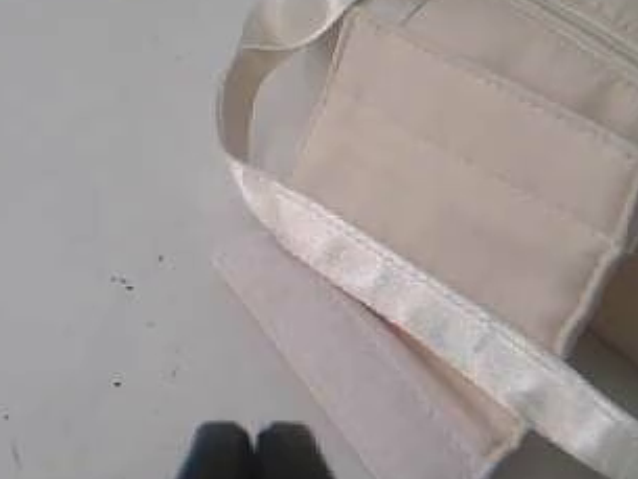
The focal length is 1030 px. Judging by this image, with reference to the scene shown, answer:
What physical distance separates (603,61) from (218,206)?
131 mm

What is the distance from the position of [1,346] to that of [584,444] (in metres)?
0.17

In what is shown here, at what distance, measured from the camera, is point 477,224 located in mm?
278

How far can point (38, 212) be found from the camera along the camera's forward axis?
339 mm

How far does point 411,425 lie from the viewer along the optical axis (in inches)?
9.51

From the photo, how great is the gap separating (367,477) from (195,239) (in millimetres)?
106

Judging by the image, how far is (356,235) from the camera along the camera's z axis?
297 millimetres

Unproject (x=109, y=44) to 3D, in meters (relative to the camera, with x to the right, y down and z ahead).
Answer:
(-0.086, -0.080, 0.415)

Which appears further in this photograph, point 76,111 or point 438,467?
point 76,111

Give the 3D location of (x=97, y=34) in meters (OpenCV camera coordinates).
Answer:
(-0.092, -0.085, 0.420)

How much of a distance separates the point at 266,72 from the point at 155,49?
5.0 centimetres

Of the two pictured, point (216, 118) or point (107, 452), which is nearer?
point (107, 452)

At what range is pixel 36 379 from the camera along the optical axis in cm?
28.8

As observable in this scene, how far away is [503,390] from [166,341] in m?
0.11

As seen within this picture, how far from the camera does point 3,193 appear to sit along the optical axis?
0.34 meters

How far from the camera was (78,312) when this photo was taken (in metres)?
0.31

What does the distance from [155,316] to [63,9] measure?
0.599 feet

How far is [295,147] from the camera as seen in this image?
37.5cm

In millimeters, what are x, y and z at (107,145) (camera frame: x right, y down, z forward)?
(-77, -34, 368)

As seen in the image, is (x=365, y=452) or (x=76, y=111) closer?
(x=365, y=452)

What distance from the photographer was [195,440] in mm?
276
